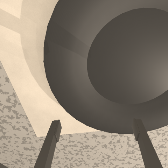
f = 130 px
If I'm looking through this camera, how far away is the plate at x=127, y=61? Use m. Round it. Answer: 0.16 m.
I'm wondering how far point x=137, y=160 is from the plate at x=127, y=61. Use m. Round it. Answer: 0.24 m.
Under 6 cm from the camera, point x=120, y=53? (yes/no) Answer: No.
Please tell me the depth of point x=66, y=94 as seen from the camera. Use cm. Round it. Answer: 18 cm.
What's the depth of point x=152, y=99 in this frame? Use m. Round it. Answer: 0.19 m.
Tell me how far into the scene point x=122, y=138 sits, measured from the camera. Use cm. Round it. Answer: 25 cm.
